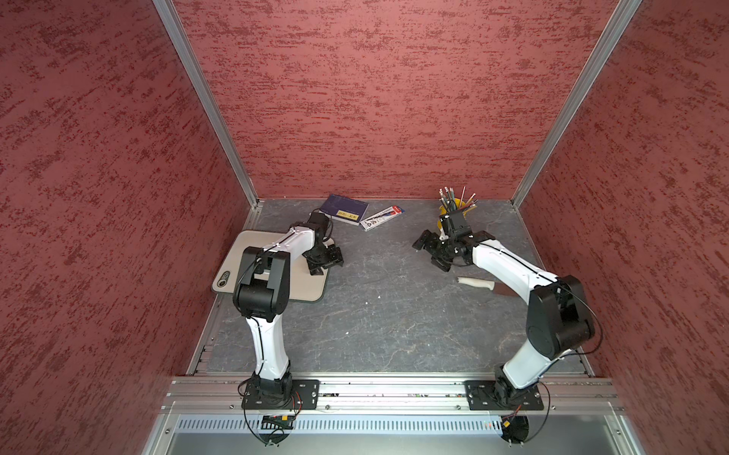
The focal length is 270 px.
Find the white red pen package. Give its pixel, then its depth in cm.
(388, 214), 116.2 cm
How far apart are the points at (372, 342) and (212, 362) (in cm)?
47.5
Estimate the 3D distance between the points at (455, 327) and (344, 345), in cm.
35.7
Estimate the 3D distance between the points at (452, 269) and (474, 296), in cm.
12.1
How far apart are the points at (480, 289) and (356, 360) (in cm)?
48.3
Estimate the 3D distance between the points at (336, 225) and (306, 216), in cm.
14.1
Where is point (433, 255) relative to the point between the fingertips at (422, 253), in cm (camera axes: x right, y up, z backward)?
1.3, 0.5, 10.2
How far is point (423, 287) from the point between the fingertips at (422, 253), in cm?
13.2
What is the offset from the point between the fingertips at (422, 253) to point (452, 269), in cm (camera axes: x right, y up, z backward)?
12.5, -6.5, -9.0
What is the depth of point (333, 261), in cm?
89.1
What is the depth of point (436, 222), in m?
1.147
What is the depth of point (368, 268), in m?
1.019
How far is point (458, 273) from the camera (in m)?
1.010
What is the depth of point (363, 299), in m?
0.939
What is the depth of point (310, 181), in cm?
120.1
